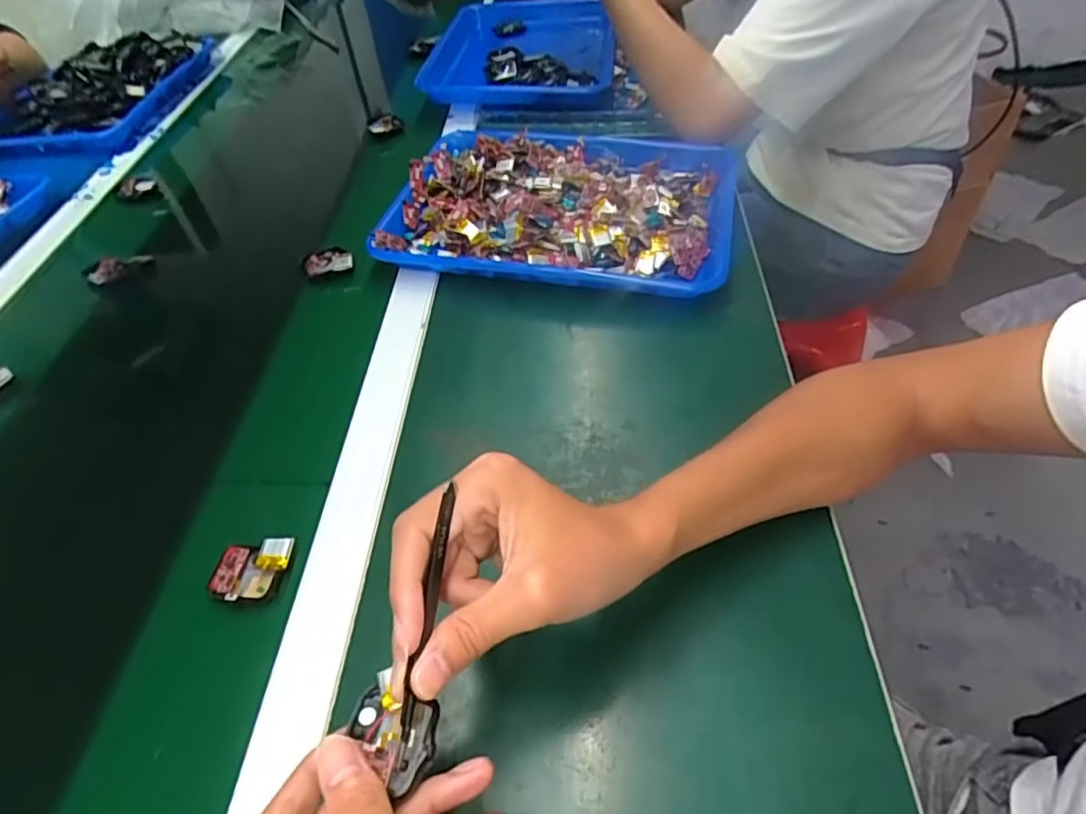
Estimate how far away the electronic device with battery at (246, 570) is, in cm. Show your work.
Edge pixels: (209, 592), (295, 538)
True span parallel to the image plane ≈ 6.5 cm
Apparent span = sqrt((295 - 209)^2 + (592 - 538)^2) = 102 px
Focal length ≈ 630 px
Distance = focal length * true span / apparent span = 630 * 6.5 / 102 = 40.1 cm
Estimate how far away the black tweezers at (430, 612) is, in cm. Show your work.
Edge pixels: (451, 480), (403, 738)
True span parallel to the image plane ≈ 10.9 cm
Apparent span = sqrt((451 - 403)^2 + (738 - 480)^2) = 262 px
Distance = focal length * true span / apparent span = 630 * 10.9 / 262 = 26.2 cm
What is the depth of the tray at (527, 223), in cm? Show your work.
Edge pixels: (375, 225), (731, 263)
True span parallel to the image plane ≈ 36.9 cm
Apparent span = sqrt((731 - 375)^2 + (263 - 225)^2) = 358 px
Distance = focal length * true span / apparent span = 630 * 36.9 / 358 = 64.9 cm
